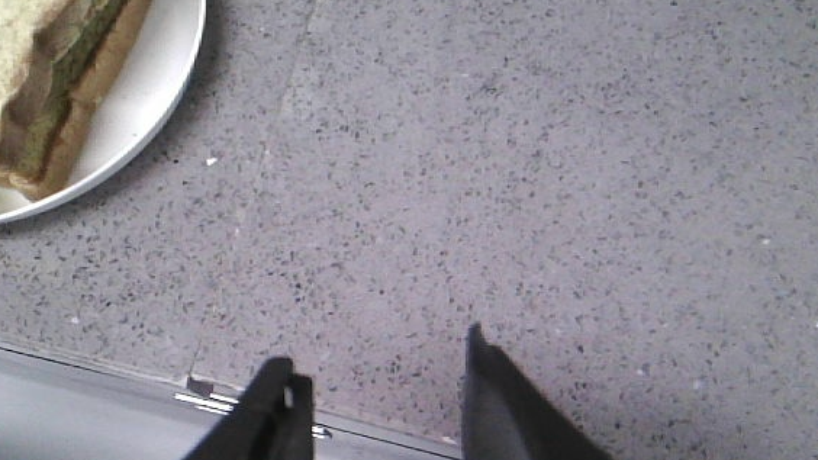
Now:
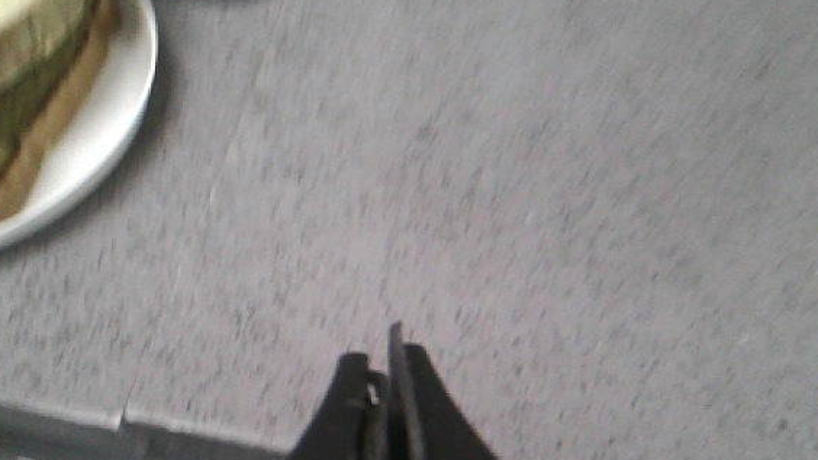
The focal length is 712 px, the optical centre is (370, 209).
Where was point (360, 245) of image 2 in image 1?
[420, 210]
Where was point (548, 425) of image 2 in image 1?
[609, 406]
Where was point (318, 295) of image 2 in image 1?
[377, 262]
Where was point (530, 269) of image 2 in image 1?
[597, 240]
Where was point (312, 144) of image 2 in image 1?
[371, 96]
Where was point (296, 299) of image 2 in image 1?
[355, 266]
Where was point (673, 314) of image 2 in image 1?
[746, 293]
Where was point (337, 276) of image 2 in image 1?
[396, 243]
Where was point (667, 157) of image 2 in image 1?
[753, 117]
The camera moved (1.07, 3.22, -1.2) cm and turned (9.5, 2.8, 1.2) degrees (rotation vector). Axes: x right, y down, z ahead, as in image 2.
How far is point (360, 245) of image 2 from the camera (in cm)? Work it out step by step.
In image 1: (420, 210)
Lens distortion: small
With the camera's turn undone = (420, 210) rotated by (-9.5, -2.8, -1.2) degrees = (387, 328)
Shift in y = 328 - 245 = 83 px
Pixels from centre = 328 - 209 = 119 px
Depth = (focal length × move down - pixels from centre × move ahead) / shift = (712 × 3.22 - 119 × (-1.2)) / 83 = (2292.64 - (-142.8)) / 83 = 2435.44 / 83 = 29.3 cm
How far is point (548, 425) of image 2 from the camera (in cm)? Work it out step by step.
In image 1: (609, 406)
Lens distortion: small
With the camera's turn undone = (609, 406) rotated by (-9.5, -2.8, -1.2) degrees = (590, 531)
Shift in y = 531 - 425 = 106 px
Pixels from centre = 531 - 209 = 322 px
Depth = (focal length × move down - pixels from centre × move ahead) / shift = (712 × 3.22 - 322 × (-1.2)) / 106 = (2292.64 - (-386.4)) / 106 = 2679.04 / 106 = 25.3 cm
